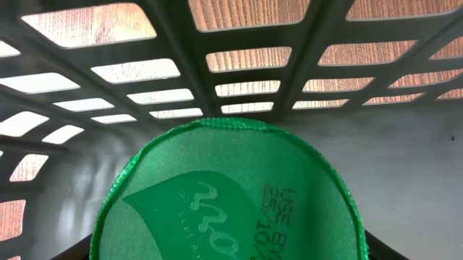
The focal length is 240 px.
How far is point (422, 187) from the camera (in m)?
0.133
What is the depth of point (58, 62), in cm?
6.5
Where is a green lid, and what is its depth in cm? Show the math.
Pixel: (231, 180)
Edge pixels: (111, 188), (347, 188)
Span in pixels = 347 - 111 = 236 px
Actual span: about 5.7 cm
Depth = focal length * actual span / span in pixels = 240 * 5.7 / 236 = 5.8 cm
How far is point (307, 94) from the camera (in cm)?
10.2
